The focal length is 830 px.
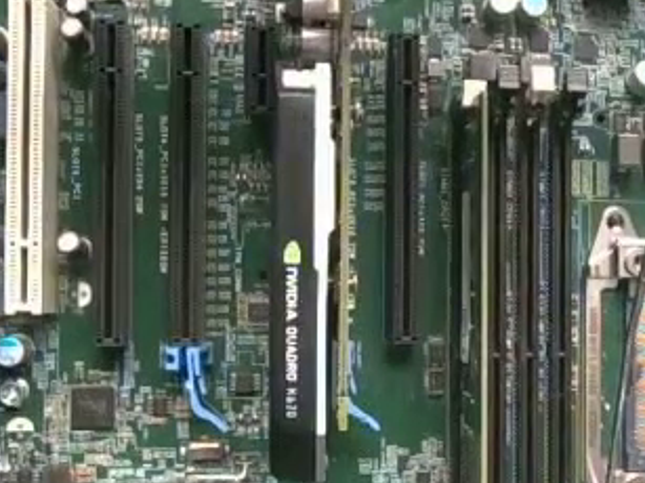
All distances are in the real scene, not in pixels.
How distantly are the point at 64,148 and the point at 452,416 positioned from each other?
13.4cm

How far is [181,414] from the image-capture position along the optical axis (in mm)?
239

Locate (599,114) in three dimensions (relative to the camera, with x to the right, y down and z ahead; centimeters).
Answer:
(8.6, -4.0, 25.0)

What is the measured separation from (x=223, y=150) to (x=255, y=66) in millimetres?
26

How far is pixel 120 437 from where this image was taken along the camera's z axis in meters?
0.238

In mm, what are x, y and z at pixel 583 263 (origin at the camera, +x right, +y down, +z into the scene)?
(80, 7, 246)

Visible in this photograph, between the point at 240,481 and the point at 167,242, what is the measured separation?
71 mm

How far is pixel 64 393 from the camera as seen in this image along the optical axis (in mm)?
238

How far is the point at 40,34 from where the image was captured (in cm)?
23.1

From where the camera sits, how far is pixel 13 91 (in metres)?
0.230

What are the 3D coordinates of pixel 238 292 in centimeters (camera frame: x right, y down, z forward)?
(-2.3, 1.5, 24.2)

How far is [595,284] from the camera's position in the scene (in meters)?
0.245

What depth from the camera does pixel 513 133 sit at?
0.244m

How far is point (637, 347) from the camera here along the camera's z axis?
24.4 cm

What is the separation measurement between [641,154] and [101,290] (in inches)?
6.46

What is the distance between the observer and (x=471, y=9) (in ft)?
0.817

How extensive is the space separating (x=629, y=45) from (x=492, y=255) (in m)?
0.080

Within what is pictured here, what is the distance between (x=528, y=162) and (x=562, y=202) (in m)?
0.016
